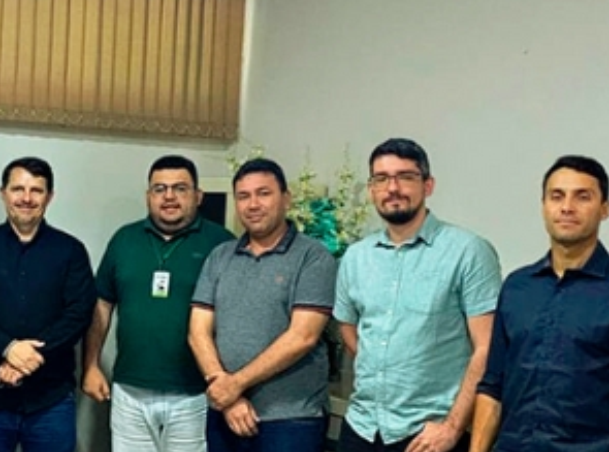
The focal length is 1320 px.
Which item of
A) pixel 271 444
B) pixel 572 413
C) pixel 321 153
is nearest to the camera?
pixel 572 413

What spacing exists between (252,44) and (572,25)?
1752 millimetres

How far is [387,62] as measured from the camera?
17.0ft

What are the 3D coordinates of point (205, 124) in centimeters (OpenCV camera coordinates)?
(-44, -44, 585)

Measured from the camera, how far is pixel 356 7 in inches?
210

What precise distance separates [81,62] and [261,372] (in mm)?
1791

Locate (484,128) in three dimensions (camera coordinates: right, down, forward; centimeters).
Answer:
(63, -34, 481)

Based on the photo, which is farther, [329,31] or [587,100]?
[329,31]

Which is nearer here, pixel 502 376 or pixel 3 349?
pixel 502 376

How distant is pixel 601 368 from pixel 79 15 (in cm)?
290

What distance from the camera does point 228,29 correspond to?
5.87 m

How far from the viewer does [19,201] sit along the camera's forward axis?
4830 millimetres

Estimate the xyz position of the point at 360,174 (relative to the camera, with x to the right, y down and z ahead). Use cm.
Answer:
(21, -20, 525)

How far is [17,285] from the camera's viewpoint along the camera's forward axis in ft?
15.9

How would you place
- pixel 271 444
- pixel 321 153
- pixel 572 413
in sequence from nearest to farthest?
pixel 572 413
pixel 271 444
pixel 321 153

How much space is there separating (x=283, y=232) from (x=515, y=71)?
3.17 ft

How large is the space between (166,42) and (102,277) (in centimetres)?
120

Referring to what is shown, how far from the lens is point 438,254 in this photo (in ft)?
13.4

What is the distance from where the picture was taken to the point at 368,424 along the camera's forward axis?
4109 millimetres

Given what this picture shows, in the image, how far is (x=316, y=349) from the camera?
4515 mm

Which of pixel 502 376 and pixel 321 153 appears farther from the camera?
pixel 321 153

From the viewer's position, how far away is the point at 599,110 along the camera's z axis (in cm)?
445

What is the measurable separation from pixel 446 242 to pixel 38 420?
1.76 metres
